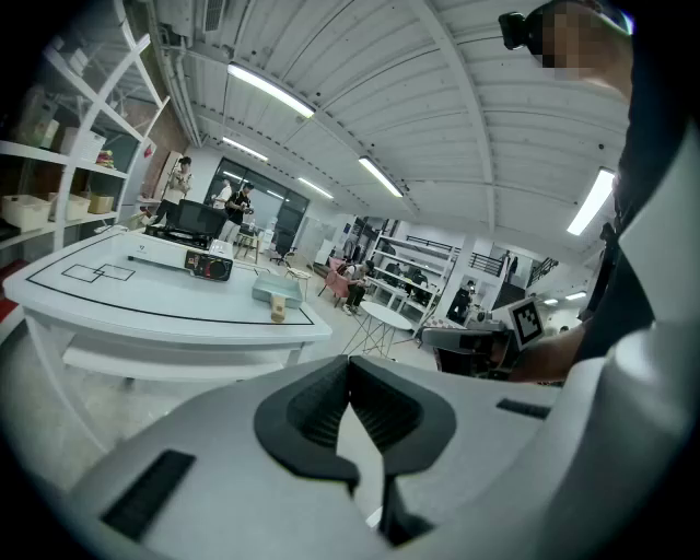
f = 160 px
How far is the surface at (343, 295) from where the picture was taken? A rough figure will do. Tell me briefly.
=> Seen from the camera, the surface at (343, 295) lies at a depth of 3.13 m.
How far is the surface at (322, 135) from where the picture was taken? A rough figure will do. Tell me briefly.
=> Seen from the camera, the surface at (322, 135) lies at a depth of 2.43 m.
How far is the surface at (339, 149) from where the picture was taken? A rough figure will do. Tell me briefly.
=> Seen from the camera, the surface at (339, 149) lies at a depth of 2.73 m.
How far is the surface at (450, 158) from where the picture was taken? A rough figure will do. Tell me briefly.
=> Seen from the camera, the surface at (450, 158) lies at a depth of 1.84 m.
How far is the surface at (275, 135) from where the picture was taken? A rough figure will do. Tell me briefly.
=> Seen from the camera, the surface at (275, 135) lies at a depth of 2.73 m.
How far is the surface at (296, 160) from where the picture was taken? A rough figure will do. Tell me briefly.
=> Seen from the camera, the surface at (296, 160) lies at a depth of 3.51 m.
